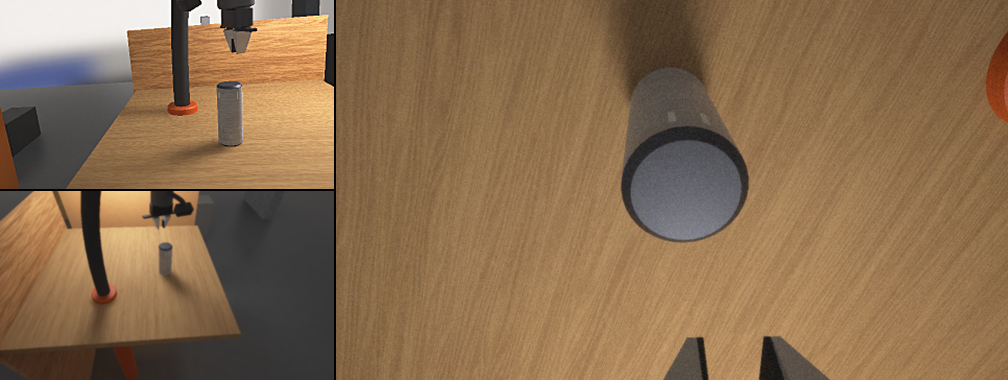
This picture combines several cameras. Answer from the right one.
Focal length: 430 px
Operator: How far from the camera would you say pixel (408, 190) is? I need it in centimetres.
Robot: roughly 31.1 centimetres
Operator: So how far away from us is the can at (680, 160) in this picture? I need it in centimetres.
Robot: roughly 16.8 centimetres
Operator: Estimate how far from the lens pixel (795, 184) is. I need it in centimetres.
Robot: roughly 32.7 centimetres
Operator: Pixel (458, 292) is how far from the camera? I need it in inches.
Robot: roughly 13.9 inches
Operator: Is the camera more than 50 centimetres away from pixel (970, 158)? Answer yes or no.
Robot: no
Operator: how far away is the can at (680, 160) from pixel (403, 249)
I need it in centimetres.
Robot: roughly 27.5 centimetres
